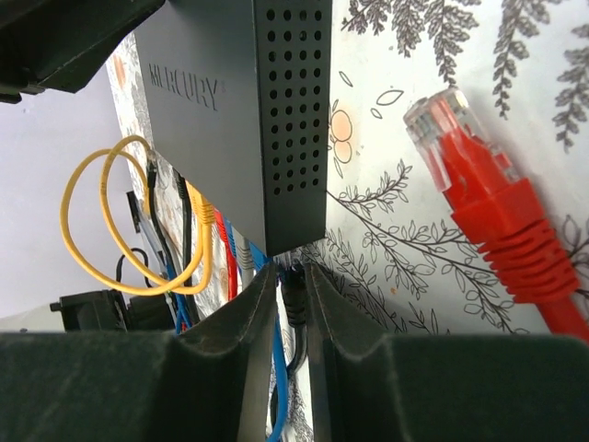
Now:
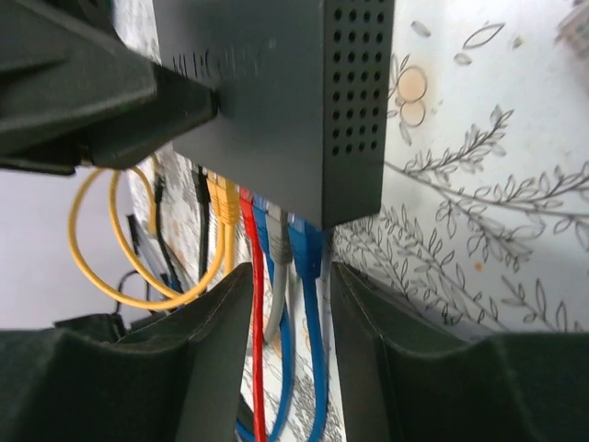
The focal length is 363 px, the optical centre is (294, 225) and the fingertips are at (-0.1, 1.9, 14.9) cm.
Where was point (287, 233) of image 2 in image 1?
[249, 245]
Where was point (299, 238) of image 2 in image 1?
[257, 252]
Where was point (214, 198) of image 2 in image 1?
[192, 198]
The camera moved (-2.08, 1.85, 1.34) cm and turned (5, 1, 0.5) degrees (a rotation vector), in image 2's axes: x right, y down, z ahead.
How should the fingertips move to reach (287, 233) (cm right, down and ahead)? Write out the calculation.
Match in image 1: (249, 245)
Lens distortion: small
Without the rotation = (249, 245) rotated by (-5, -1, -0.5) degrees = (242, 278)
Parallax in x = 242 - 287 = -45 px
Pixels from centre = 242 - 294 = -52 px
Depth = (focal length * move right - pixels from centre * move ahead) / parallax = (363 * (-2.08) - (-52) * 1.34) / (-45) = (-755.04 - (-69.68)) / (-45) = -685.36 / (-45) = 15.2 cm
Right of the camera = (x - centre x) * depth / focal length = (287 - 294) * 15.2 / 363 = -0.3 cm
Down from the camera = (y - centre y) * depth / focal length = (233 - 225) * 15.2 / 363 = 0.3 cm
Offset = (right, down, depth) - fingertips = (-0.3, 0.3, 15.2) - (-0.1, 1.9, 14.9) = (-0.2, -1.6, 0.3) cm
Between the fingers? maybe
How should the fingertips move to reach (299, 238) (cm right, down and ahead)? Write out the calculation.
Match in image 1: (257, 252)
Lens distortion: small
Without the rotation = (257, 252) rotated by (-5, -1, -0.5) degrees = (251, 285)
Parallax in x = 251 - 299 = -48 px
Pixels from centre = 251 - 294 = -43 px
Depth = (focal length * move right - pixels from centre * move ahead) / parallax = (363 * (-2.08) - (-43) * 1.34) / (-48) = (-755.04 - (-57.62)) / (-48) = -697.42 / (-48) = 14.5 cm
Right of the camera = (x - centre x) * depth / focal length = (299 - 294) * 14.5 / 363 = 0.2 cm
Down from the camera = (y - centre y) * depth / focal length = (238 - 225) * 14.5 / 363 = 0.5 cm
Offset = (right, down, depth) - fingertips = (0.2, 0.5, 14.5) - (-0.1, 1.9, 14.9) = (0.3, -1.4, -0.4) cm
Between the fingers? maybe
